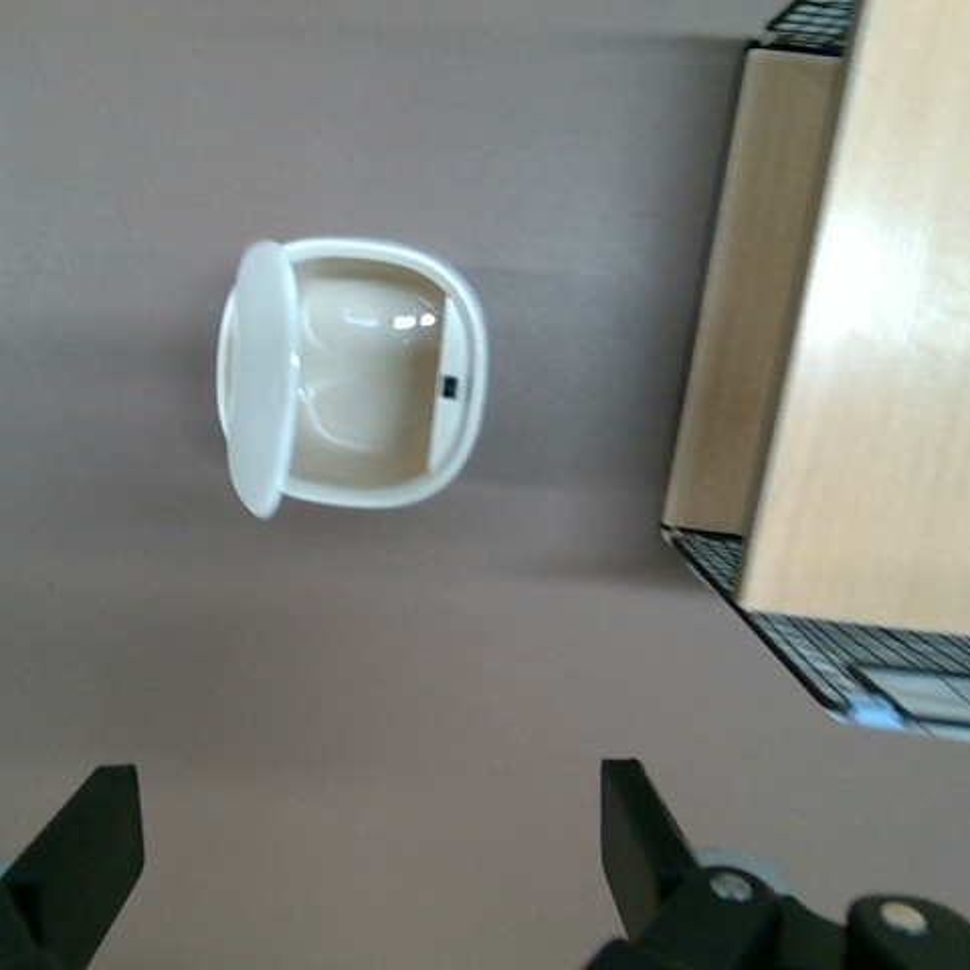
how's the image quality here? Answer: Slightly soft and blurry, with some glare
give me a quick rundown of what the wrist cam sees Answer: A white, rounded container with a swing-style lid sits on a plain greyish-brown surface. At the upper right there are light wood-toned panels with black wire mesh around them. Dark gripper fingers show at the bottom left and bottom right.
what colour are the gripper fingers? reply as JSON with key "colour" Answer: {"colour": "black"}
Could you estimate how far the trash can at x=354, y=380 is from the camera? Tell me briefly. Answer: The trash can at x=354, y=380 sits about 51.3cm away.
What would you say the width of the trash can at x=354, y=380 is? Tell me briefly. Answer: My estimate is 13.4cm.
